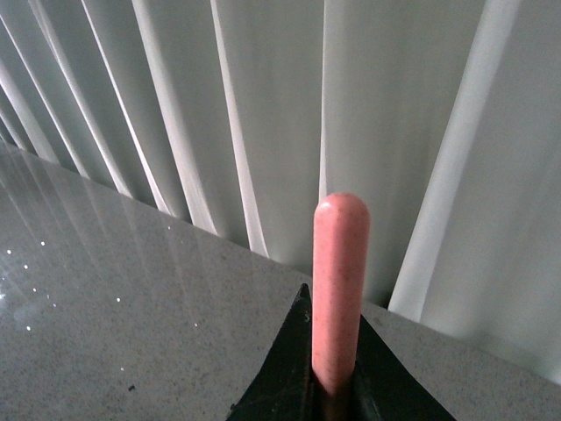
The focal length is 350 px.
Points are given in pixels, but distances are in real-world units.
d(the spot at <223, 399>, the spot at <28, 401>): 10 in
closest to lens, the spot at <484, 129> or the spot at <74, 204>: the spot at <484, 129>
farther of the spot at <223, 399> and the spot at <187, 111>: the spot at <187, 111>
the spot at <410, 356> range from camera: 17 in
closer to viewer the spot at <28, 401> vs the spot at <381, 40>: the spot at <381, 40>
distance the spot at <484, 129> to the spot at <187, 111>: 15 in
